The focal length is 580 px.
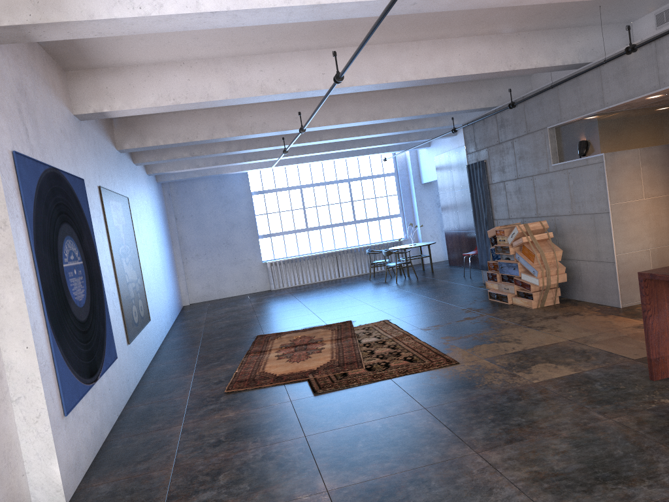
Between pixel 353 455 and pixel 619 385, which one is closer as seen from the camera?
pixel 353 455

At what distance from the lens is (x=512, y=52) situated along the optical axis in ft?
26.1

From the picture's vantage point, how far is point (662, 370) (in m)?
5.05

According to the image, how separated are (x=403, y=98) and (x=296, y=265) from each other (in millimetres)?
8024

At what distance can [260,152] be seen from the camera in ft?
45.2

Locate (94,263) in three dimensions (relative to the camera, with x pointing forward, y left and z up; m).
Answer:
(6.50, 2.97, 0.01)

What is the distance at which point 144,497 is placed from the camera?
4253mm

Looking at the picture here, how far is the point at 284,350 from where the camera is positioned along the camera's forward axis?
8.47m

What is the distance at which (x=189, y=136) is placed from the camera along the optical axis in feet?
32.0

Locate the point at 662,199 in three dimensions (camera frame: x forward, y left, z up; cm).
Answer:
(809, -424, 89)

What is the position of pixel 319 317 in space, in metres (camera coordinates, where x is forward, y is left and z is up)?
(11.11, 0.75, -1.03)

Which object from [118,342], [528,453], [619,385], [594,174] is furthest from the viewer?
[594,174]

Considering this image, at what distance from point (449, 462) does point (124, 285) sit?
5.69 m

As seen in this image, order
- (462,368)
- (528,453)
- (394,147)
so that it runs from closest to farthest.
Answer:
(528,453) < (462,368) < (394,147)

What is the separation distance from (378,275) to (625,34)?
9885mm

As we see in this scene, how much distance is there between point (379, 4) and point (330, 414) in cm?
363

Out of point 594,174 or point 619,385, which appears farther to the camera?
point 594,174

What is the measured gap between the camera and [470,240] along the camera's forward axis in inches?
592

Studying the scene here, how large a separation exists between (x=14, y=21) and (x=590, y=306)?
7.58 metres

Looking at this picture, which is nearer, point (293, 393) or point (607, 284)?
point (293, 393)

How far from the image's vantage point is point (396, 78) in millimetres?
7619

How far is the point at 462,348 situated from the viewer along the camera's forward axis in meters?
7.13

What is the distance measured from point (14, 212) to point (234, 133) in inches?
235
